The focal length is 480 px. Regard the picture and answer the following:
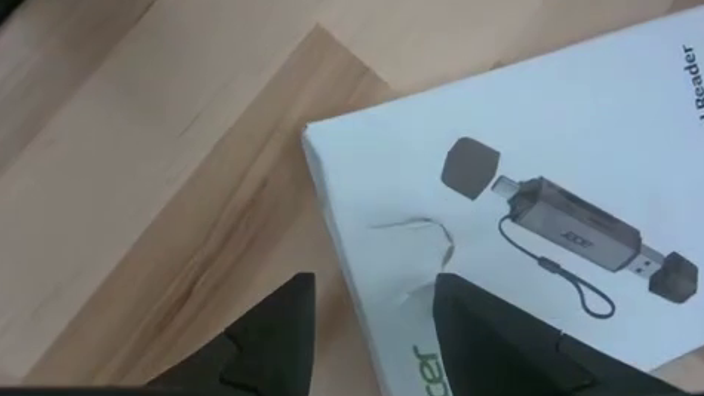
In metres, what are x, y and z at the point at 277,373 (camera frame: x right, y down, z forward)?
(-0.010, 0.024, 0.066)

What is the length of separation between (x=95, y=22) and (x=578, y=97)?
4.71 inches

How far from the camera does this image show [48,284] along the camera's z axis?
4.21 inches

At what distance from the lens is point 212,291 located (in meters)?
0.115

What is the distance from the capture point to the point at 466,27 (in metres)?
0.133

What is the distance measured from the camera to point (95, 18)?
0.112 m

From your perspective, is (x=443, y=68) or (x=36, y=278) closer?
(x=36, y=278)

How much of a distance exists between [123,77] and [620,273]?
5.20 inches

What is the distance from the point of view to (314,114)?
12.3 centimetres

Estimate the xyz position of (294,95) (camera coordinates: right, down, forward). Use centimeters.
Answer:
(-1.5, -2.6, 12.2)

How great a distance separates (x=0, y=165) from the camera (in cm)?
10.6

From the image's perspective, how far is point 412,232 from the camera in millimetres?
115

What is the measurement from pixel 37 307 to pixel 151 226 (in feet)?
0.102

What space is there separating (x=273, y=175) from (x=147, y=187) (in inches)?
1.18

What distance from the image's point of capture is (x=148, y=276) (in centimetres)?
11.2

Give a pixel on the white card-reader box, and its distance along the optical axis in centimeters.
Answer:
(552, 236), 12.1 centimeters
